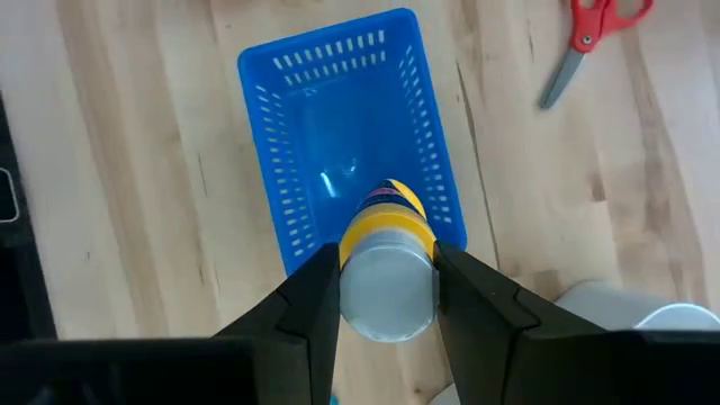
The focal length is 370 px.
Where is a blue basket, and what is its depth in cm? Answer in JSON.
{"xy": [341, 102], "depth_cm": 27.7}
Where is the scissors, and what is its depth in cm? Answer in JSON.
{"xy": [599, 20], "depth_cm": 26.0}
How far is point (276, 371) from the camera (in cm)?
4.5
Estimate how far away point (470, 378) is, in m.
0.083
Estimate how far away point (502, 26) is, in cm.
27.0
